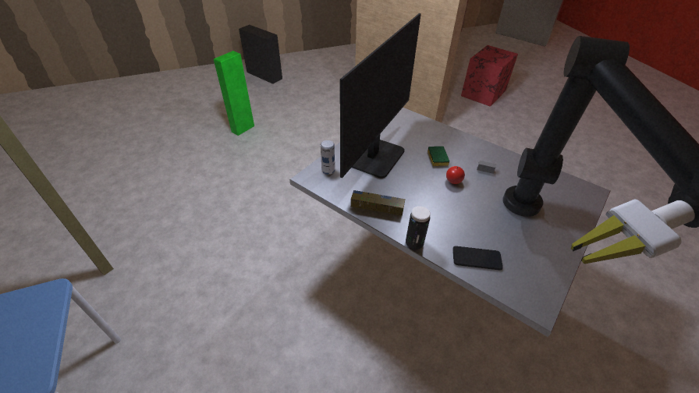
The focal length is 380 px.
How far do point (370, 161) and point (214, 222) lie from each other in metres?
1.097

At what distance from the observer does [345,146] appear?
48.12 inches

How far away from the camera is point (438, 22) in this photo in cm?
226.7

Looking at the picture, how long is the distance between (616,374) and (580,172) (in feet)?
4.446

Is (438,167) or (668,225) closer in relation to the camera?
(668,225)

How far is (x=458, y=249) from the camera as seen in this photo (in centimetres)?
122.8

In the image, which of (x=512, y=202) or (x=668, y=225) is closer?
(x=668, y=225)

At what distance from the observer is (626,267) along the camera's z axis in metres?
1.976

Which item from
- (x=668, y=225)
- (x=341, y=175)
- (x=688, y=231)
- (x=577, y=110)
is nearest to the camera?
(x=668, y=225)

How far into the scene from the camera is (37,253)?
78.30 inches

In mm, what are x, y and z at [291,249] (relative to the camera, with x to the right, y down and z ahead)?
(-312, 283, 2033)

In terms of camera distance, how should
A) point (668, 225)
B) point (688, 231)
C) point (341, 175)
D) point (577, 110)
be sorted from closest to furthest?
point (668, 225) < point (577, 110) < point (341, 175) < point (688, 231)

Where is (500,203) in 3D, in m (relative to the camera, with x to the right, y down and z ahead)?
(0.554, 0.027, 1.388)

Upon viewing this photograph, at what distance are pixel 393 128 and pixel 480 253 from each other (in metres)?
0.740

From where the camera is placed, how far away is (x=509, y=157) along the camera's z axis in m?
1.584

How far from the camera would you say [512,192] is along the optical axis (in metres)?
1.380

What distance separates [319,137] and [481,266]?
5.938 ft

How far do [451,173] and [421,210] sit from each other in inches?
13.52

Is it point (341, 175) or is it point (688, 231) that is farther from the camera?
point (688, 231)

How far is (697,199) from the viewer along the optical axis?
75.0cm

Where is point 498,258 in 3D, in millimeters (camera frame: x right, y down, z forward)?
(475, 197, 1204)

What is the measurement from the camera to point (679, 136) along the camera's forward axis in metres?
0.808

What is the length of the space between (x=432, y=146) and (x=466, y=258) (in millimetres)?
558
